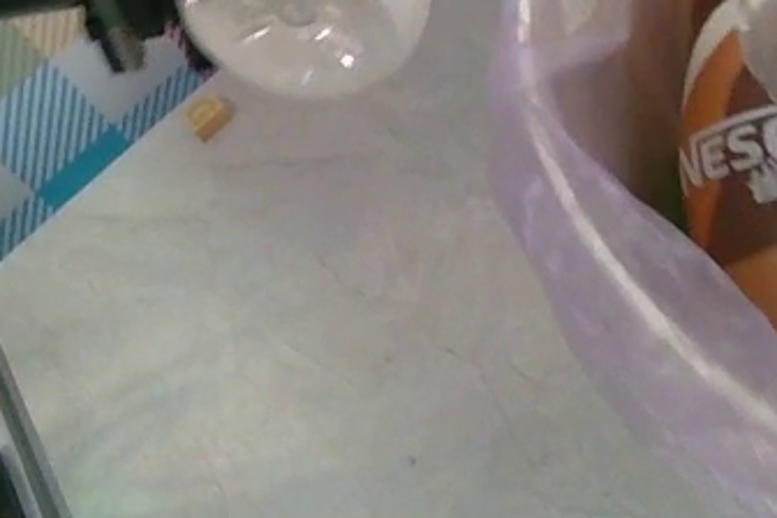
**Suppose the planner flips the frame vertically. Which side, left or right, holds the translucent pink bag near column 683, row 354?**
right

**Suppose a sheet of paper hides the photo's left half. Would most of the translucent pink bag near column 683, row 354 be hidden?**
no

